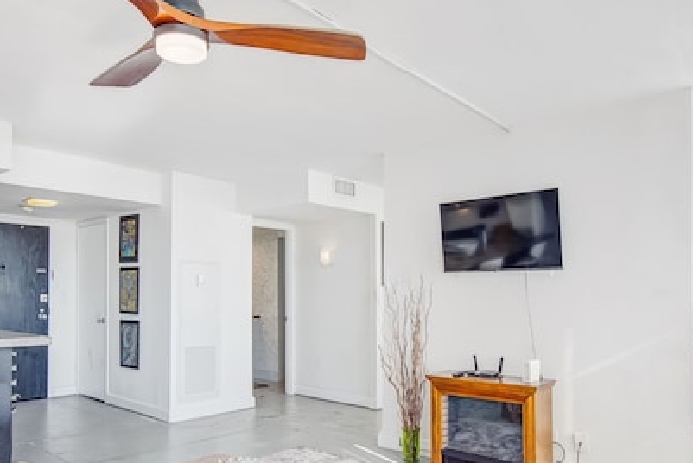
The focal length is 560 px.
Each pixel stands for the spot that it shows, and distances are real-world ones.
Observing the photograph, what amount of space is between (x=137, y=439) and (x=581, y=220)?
13.3ft

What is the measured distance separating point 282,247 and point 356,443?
3.85 metres

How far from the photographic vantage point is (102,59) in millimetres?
3081

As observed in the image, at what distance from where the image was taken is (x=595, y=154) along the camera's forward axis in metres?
3.80

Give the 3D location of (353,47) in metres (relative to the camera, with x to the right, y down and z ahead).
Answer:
(0.03, -0.67, 2.12)

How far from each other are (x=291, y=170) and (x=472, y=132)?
203 centimetres

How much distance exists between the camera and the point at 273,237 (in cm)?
849

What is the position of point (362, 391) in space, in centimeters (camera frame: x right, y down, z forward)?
(18, 187, 635)

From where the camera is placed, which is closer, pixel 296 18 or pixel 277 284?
pixel 296 18

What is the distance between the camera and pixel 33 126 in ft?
14.0

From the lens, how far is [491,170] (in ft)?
14.1

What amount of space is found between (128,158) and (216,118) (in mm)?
1613

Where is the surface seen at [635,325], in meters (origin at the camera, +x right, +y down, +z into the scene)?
(1.85, 0.61, 3.52)

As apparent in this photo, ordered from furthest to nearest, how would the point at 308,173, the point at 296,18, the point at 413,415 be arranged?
the point at 308,173
the point at 413,415
the point at 296,18

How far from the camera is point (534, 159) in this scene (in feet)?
13.4

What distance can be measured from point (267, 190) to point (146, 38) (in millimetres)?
3081

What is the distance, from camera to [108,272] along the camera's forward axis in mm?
6611

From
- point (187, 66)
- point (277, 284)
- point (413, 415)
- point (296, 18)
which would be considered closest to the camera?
point (296, 18)

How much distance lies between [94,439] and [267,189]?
2.88 m

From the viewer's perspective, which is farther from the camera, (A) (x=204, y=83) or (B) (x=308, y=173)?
(B) (x=308, y=173)

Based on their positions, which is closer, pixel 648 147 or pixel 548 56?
pixel 548 56

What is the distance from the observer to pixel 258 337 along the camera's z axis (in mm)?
8519

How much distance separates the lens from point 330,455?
4.31 metres
